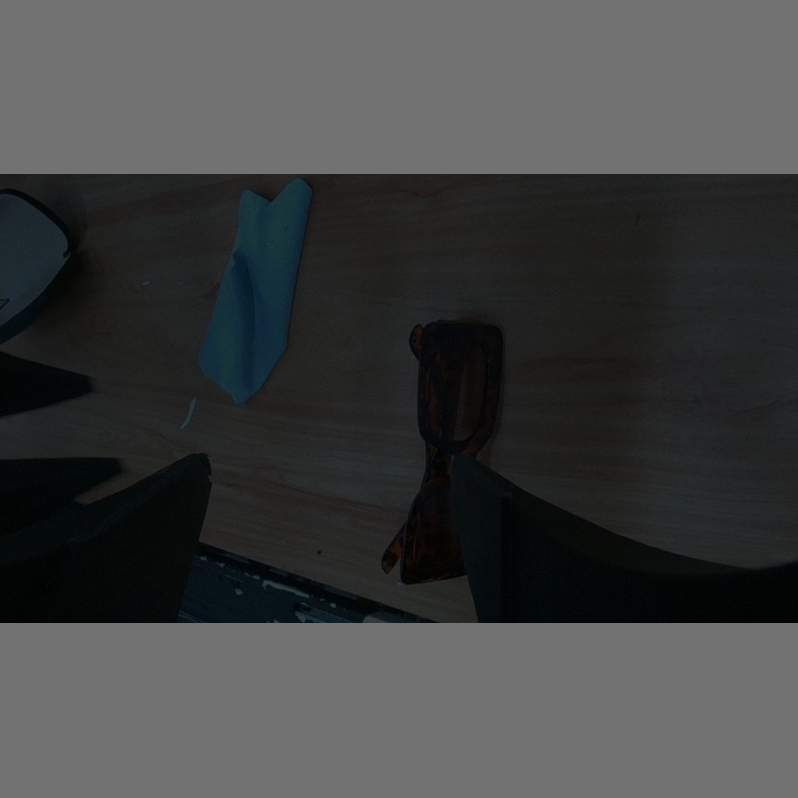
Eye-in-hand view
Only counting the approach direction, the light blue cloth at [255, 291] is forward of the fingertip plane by 17.4 centimeters.
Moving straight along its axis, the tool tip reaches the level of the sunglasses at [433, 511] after 3.6 centimeters.
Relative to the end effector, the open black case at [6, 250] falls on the left.
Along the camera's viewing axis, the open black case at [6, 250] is 43.3 centimeters out.
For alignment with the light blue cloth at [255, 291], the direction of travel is left.
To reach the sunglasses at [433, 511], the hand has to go right.
